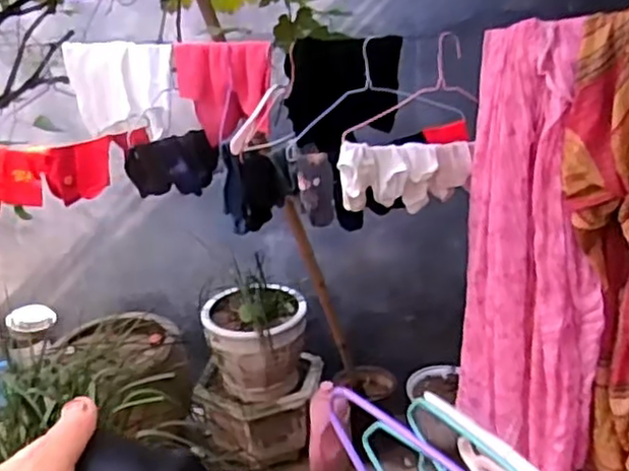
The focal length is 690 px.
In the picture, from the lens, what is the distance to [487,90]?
1.18 m

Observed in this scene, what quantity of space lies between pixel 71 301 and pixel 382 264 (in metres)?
1.25

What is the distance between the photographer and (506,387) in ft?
4.12

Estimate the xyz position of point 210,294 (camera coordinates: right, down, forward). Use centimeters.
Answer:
(-37.5, 21.5, 247.9)

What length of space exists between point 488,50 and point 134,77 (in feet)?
2.25

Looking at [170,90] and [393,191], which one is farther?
[170,90]

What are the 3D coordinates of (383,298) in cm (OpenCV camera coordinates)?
(25.0, 23.0, 249.3)

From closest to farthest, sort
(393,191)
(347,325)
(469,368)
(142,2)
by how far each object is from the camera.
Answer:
(393,191)
(469,368)
(142,2)
(347,325)

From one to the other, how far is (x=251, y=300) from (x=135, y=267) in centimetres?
61.9

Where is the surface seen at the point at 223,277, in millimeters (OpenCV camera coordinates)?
(-323, 149, 2420)

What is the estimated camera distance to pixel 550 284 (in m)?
1.20

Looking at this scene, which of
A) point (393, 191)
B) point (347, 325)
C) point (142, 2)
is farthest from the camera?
point (347, 325)

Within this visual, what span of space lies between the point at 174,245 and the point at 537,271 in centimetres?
167.6

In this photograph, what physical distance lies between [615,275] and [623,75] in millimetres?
333

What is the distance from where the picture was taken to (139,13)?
220.9 centimetres

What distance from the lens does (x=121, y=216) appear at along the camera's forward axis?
260.9cm

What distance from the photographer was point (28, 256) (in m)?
2.63

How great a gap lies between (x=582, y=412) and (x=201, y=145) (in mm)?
909

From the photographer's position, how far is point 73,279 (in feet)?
8.81

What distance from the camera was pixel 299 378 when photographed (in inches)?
96.07

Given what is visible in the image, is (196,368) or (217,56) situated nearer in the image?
(217,56)

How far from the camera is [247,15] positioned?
2.16 m

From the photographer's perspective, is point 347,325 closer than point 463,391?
No
